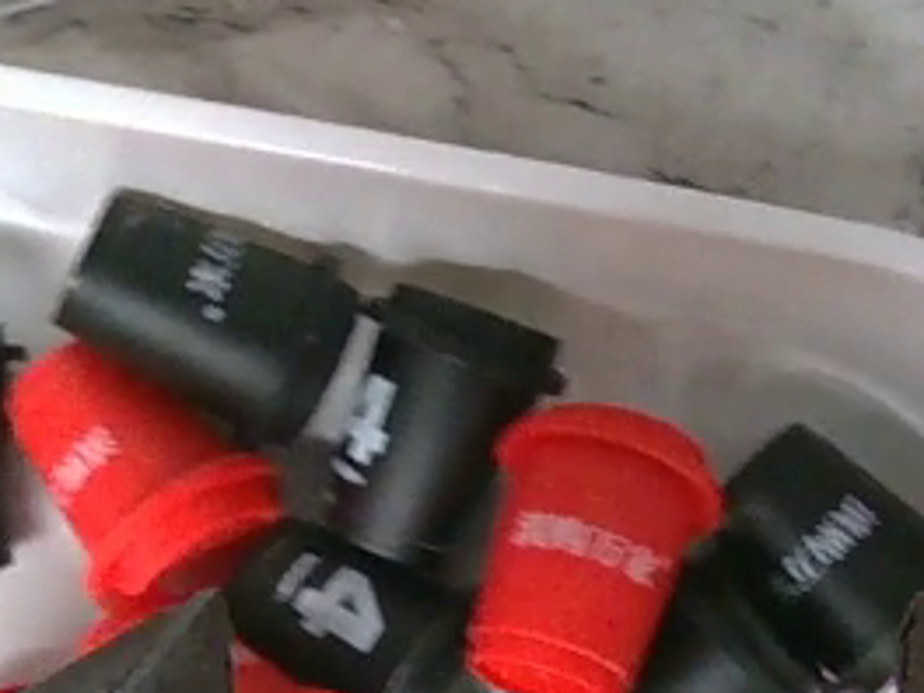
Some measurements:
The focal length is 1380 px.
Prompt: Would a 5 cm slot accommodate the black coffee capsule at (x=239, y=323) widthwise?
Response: yes

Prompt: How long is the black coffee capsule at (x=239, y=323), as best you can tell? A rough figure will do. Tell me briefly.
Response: close to 4 cm

